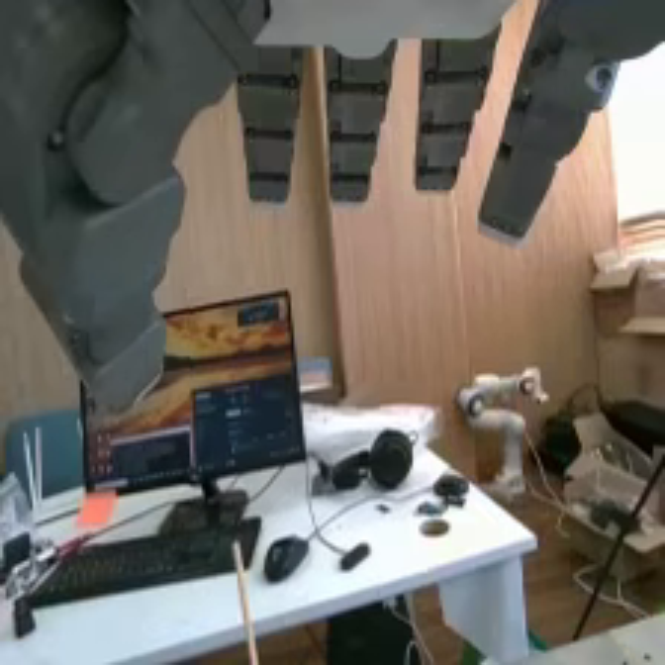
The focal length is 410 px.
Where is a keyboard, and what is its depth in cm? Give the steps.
Position in the image: (93, 571)
Endpoints: (45, 580), (252, 543)
Size in pixels = sqrt((252 - 45)^2 + (580 - 543)^2) = 210 px
Actual size: about 41.9 cm
Distance from the camera = focal length * actual size / size in pixels = 410 * 41.9 / 210 = 81.8 cm
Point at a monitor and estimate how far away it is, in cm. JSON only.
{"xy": [224, 399], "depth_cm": 98.0}
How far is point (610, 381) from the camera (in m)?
2.780
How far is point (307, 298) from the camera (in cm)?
265.0
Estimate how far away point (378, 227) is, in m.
2.511
